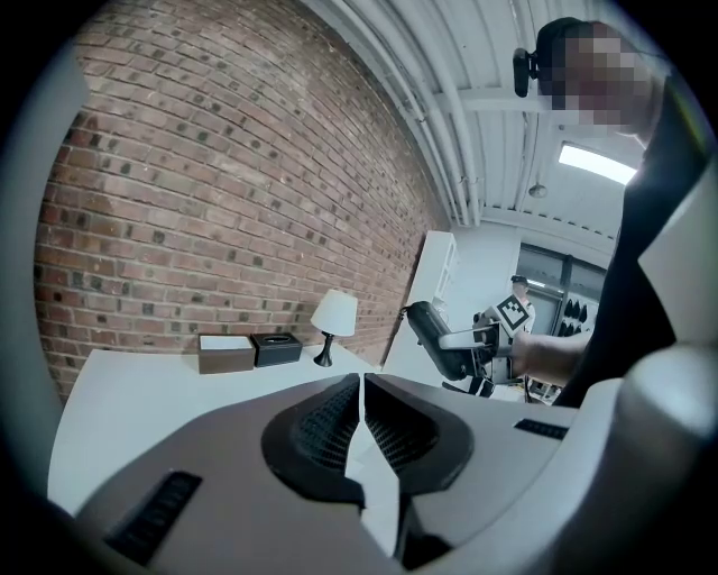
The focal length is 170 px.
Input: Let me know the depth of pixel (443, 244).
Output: ~1.601 meters
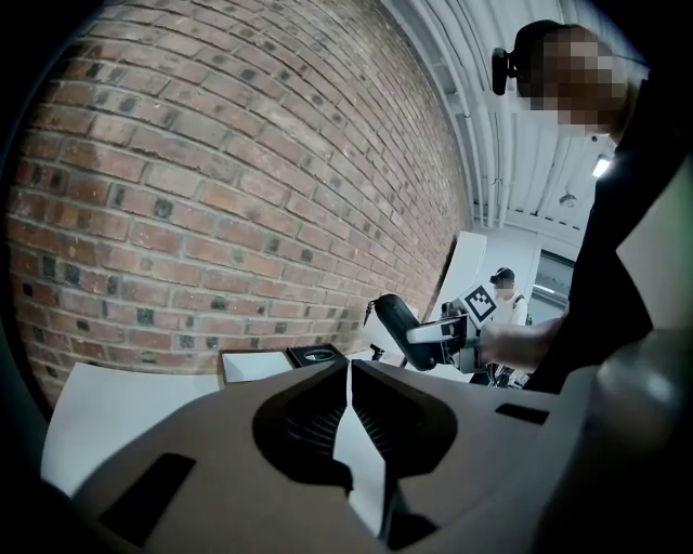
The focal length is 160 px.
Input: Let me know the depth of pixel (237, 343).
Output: ~0.397 meters
